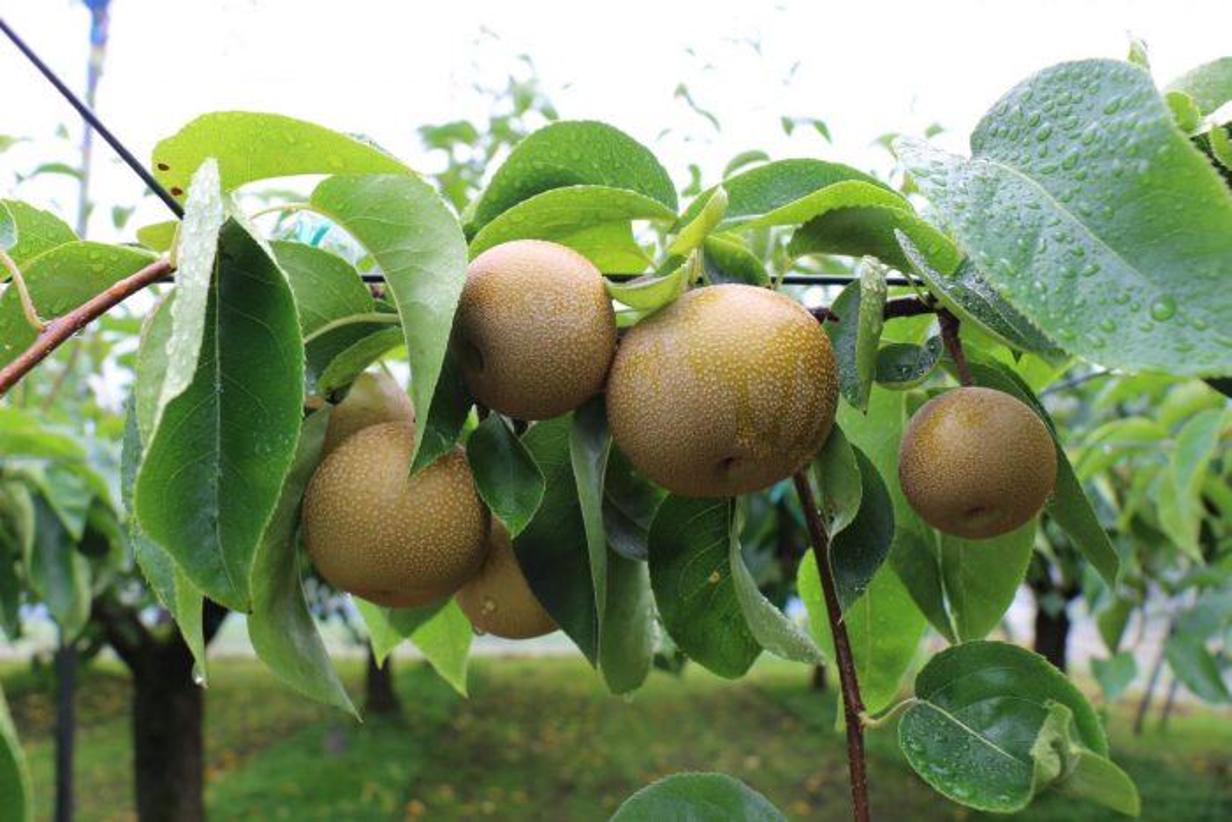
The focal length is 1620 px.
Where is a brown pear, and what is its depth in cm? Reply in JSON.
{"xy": [722, 391], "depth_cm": 65.2}
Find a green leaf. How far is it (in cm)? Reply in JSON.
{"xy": [227, 426], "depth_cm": 61.6}
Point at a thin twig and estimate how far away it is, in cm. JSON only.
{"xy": [954, 345], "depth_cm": 73.0}
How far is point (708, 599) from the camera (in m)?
0.775
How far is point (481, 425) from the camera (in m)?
0.703
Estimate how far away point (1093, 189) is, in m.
0.593
